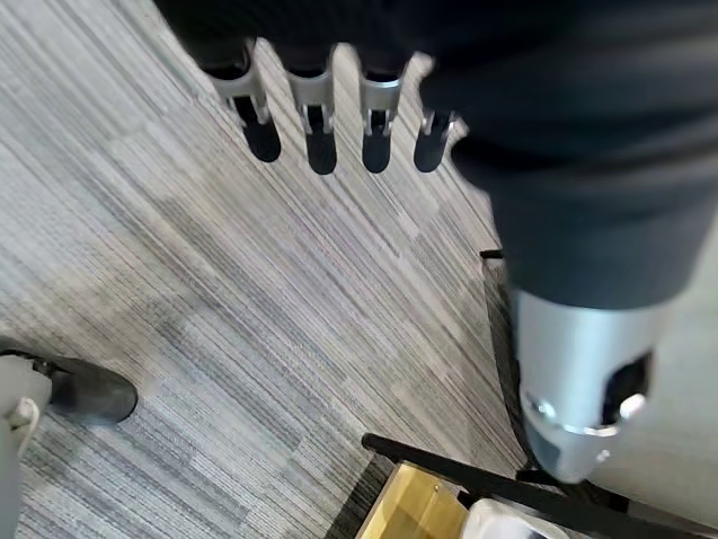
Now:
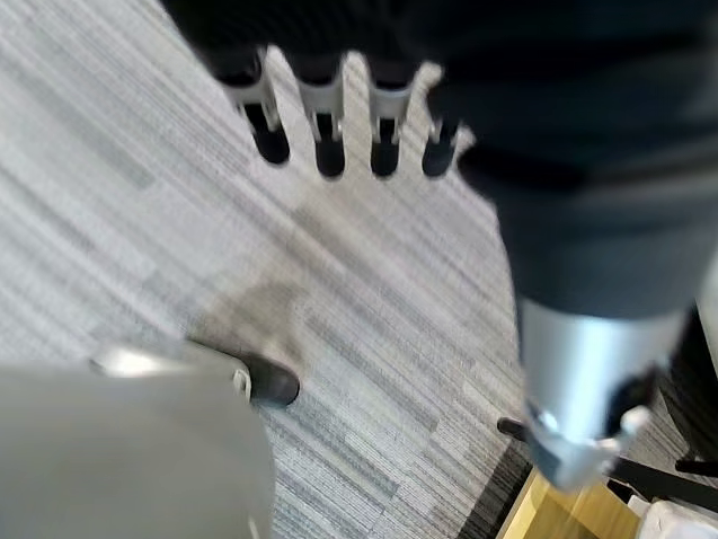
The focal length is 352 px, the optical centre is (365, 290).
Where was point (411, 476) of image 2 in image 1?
[265, 499]
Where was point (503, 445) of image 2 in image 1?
[365, 461]
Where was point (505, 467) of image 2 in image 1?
[365, 483]
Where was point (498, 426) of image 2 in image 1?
[363, 442]
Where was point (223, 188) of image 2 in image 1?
[72, 161]
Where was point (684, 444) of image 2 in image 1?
[523, 456]
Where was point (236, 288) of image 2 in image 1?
[69, 279]
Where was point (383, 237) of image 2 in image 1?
[264, 243]
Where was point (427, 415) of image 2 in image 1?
[290, 433]
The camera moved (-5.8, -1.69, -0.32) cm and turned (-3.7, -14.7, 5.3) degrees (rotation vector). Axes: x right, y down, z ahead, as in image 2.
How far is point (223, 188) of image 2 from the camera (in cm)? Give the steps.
Match in image 1: (72, 161)
Lens distortion: small
Corrected for the turn = (72, 161) rotated by (3.7, 14.7, -5.3) degrees = (187, 178)
Shift in x = 187 - 223 = -36 px
Pixels from centre = 187 - 365 = -178 px
Depth = (focal length * move right - pixels from centre * move ahead) / shift = (352 * (-5.8) - (-178) * (-0.32)) / (-36) = (-2041.6 - 56.96) / (-36) = -2098.56 / (-36) = 58.3 cm
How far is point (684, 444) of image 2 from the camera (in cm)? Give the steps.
Match in image 1: (523, 456)
Lens distortion: small
Corrected for the turn = (523, 456) rotated by (3.7, 14.7, -5.3) degrees = (659, 433)
Shift in x = 659 - 684 = -25 px
Pixels from centre = 659 - 365 = 294 px
Depth = (focal length * move right - pixels from centre * move ahead) / shift = (352 * (-5.8) - 294 * (-0.32)) / (-25) = (-2041.6 - (-94.08)) / (-25) = -1947.52 / (-25) = 77.9 cm
